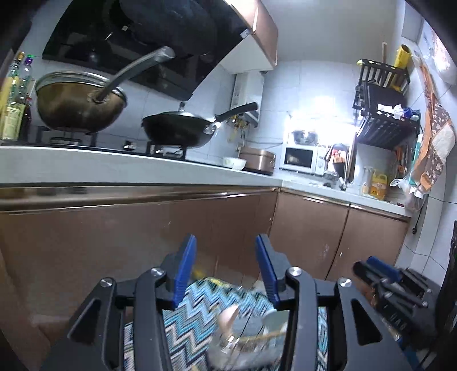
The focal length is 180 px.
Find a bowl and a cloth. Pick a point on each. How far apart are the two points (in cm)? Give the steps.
Bowl: at (237, 164), depth ≈ 128.3 cm
Cloth: at (189, 326), depth ≈ 29.5 cm
Offset across the image ≈ 52.6 cm
Depth offset = 128.3 - 29.5 = 98.8 cm
Straight-line distance = √(offset across the image² + depth offset²) = √(52.6² + 98.8²) = 111.9 cm
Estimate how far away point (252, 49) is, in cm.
86.8
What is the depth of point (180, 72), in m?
0.738
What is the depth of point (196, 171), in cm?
37.5
